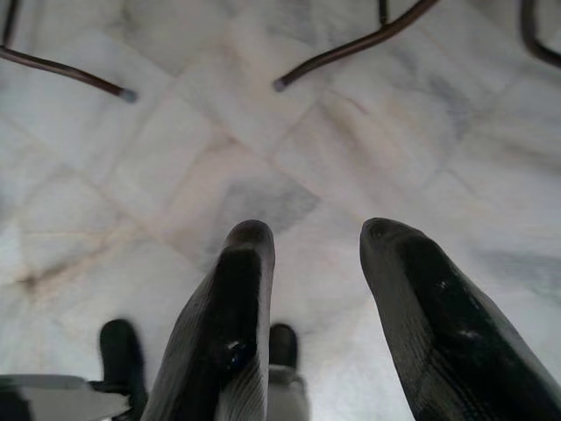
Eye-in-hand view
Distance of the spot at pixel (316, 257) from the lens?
I'd say 0.670 m.

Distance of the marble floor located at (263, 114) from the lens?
I'd say 0.752 m.

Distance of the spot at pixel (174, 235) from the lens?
I'd say 0.701 m.

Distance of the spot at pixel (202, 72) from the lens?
I'd say 0.822 m.

